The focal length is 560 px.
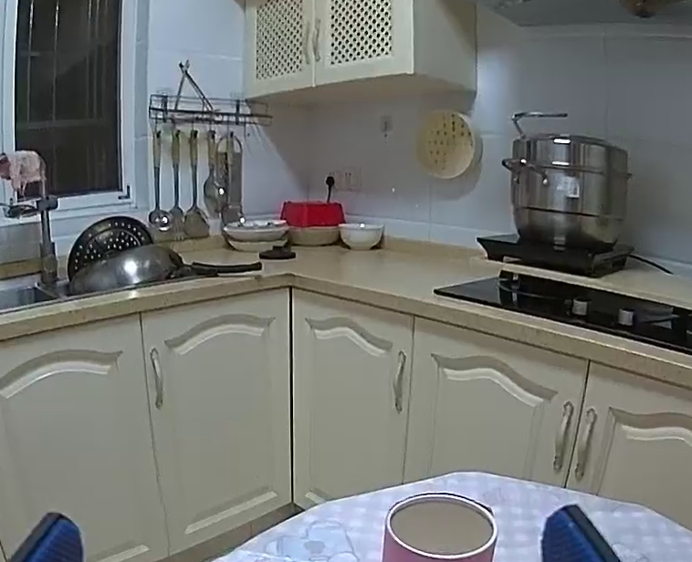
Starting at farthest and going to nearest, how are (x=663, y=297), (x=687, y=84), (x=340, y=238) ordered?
(x=340, y=238)
(x=687, y=84)
(x=663, y=297)

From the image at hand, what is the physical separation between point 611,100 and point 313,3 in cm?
94.5

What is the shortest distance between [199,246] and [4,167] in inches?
29.50

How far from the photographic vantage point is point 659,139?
1287mm

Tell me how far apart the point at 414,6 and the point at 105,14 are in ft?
3.301

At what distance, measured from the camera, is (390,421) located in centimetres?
129.7

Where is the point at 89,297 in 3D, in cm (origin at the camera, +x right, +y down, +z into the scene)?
(-56.8, 2.6, 116.2)

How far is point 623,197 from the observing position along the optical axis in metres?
1.164

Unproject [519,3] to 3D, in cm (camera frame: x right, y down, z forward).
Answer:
(46.9, -75.8, 133.4)

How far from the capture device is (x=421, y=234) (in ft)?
6.188

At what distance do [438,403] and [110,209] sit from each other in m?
1.220

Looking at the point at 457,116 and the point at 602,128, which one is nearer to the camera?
the point at 602,128

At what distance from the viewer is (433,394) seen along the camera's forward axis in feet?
3.934

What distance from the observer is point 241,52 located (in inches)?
75.68

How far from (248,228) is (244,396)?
648mm

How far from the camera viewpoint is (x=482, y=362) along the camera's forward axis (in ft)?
3.615

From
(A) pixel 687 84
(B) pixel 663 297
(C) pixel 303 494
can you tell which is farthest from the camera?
(C) pixel 303 494

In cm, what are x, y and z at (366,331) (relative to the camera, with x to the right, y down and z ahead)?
(4.8, 11.8, 131.6)

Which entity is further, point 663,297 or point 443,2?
point 443,2

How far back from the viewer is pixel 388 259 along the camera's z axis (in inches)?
67.56

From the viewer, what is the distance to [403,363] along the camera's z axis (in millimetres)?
1250

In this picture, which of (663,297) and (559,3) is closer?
(663,297)

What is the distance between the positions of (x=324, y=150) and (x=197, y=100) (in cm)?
53.8
